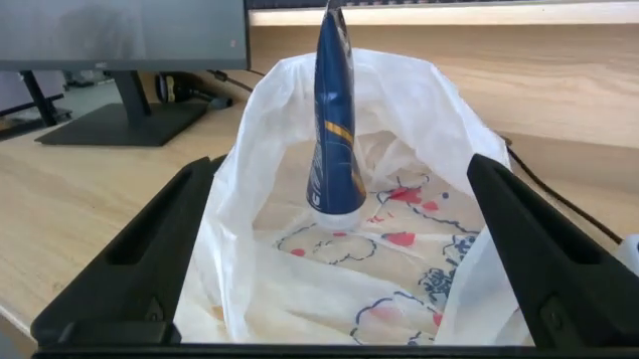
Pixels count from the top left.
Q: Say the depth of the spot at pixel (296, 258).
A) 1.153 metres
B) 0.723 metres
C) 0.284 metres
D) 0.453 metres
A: C) 0.284 metres
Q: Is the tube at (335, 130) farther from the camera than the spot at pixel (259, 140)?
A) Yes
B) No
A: B) No
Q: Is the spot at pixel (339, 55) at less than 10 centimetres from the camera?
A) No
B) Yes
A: A) No
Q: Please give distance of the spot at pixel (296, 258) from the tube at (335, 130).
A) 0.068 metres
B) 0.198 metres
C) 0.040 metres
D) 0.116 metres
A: D) 0.116 metres
